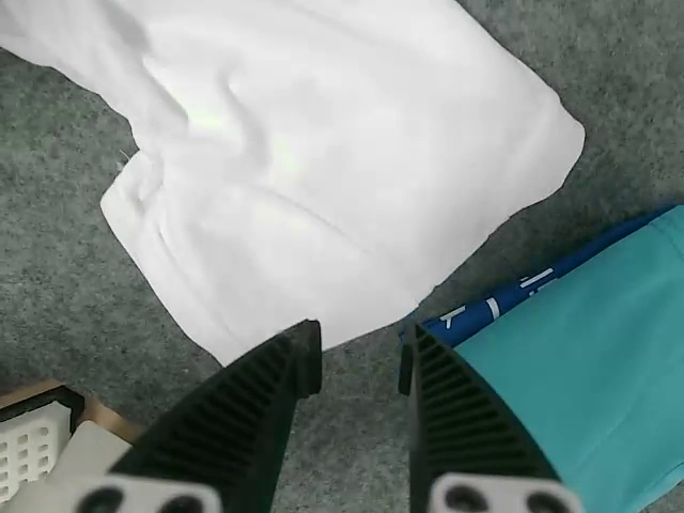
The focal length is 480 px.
Operator: From where this photo was taken, how far away is the darker blue cloth at [502, 305]? Answer in cm. Format: JSON
Robot: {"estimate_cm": 25.4}
Operator: Of the two, the point at [497, 76] and the point at [355, 494], which is closest to the camera? Format: JSON
Robot: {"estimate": "point at [497, 76]"}
Operator: Depth estimate for the teal shirt at [577, 374], please. Answer in cm. Format: JSON
Robot: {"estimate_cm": 25.0}
Operator: What depth would a depth sensor at the camera report for the point at [255, 51]? Answer in cm. Format: JSON
Robot: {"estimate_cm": 22.0}
Operator: depth from camera for the point at [402, 253]
Answer in cm. Format: JSON
Robot: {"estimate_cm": 25.2}
Operator: what is distance between the point at [534, 53] and the teal shirt at [577, 374]
Answer in cm. Format: JSON
Robot: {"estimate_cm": 16.3}
Operator: Compute the depth of the point at [231, 182] in camera coordinates. Answer in cm. Format: JSON
Robot: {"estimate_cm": 23.1}
Operator: depth from camera for the point at [534, 53]
Answer in cm. Format: JSON
Robot: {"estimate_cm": 23.8}
